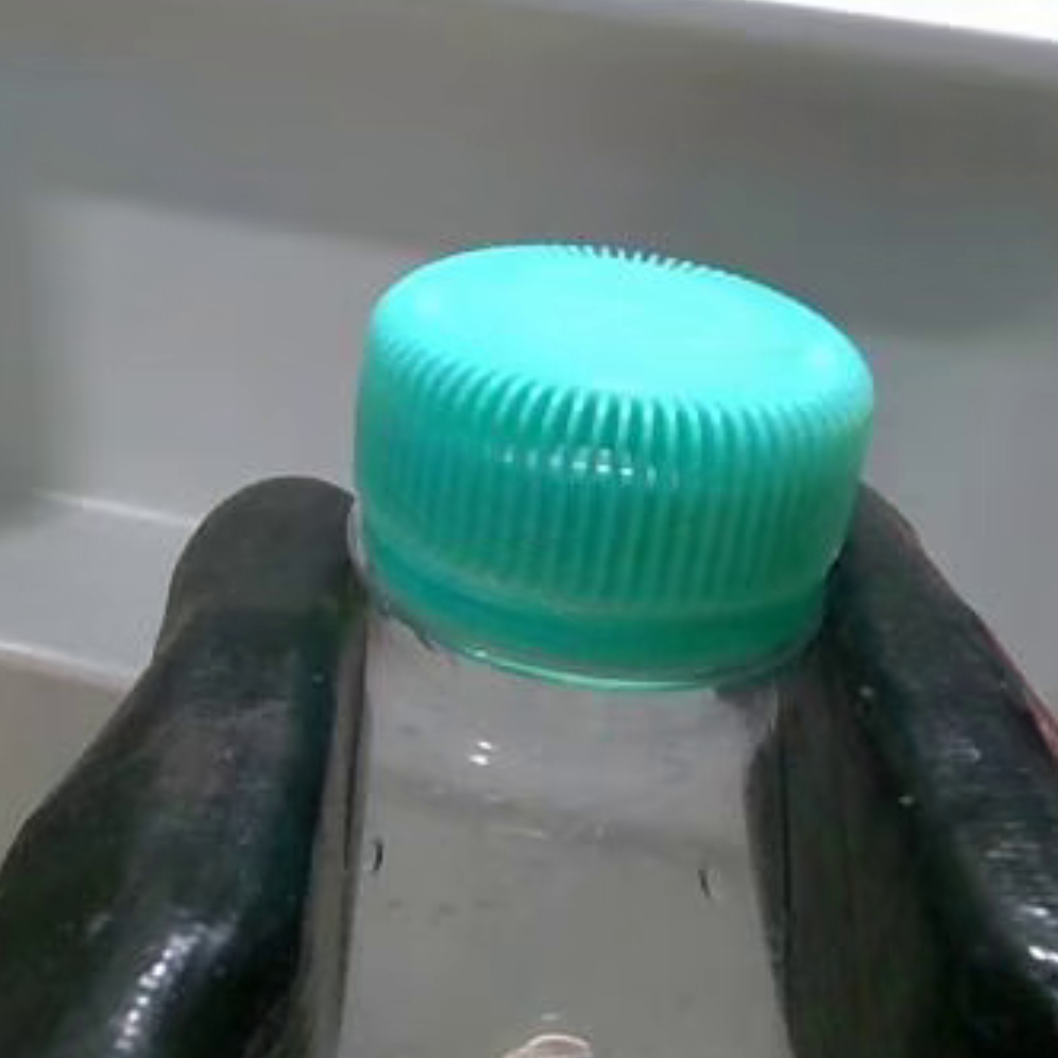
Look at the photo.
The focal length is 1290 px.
To fit around the teal ribbed cap, the fingers should spread 1.2 inches.
